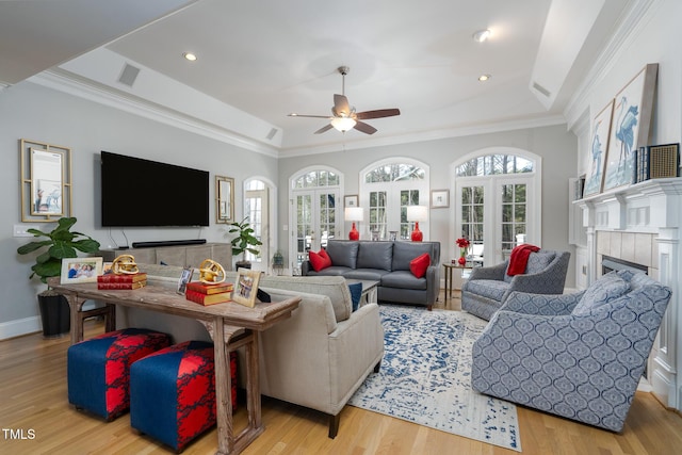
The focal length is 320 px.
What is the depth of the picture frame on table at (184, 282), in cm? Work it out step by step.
Edge pixels: (189, 267), (180, 294)
True span ≈ 18.6 cm
Span in pixels = sqrt((189 - 180)^2 + (294 - 267)^2) = 28 px
Depth = focal length * true span / span in pixels = 320 * 18.6 / 28 = 212.6 cm
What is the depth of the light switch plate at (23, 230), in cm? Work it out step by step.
Edge pixels: (12, 235), (32, 235)
True span ≈ 21.3 cm
Span in pixels = 32 - 12 = 20 px
Depth = focal length * true span / span in pixels = 320 * 21.3 / 20 = 340.8 cm
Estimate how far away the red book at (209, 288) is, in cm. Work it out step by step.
Edge pixels: (186, 287), (232, 289)
True span ≈ 26.4 cm
Span in pixels = sqrt((232 - 186)^2 + (289 - 287)^2) = 46 px
Depth = focal length * true span / span in pixels = 320 * 26.4 / 46 = 183.7 cm
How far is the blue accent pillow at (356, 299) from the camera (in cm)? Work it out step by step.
Edge pixels: (351, 283), (356, 310)
True span ≈ 21.4 cm
Span in pixels = sqrt((356 - 351)^2 + (310 - 283)^2) = 27 px
Depth = focal length * true span / span in pixels = 320 * 21.4 / 27 = 253.6 cm
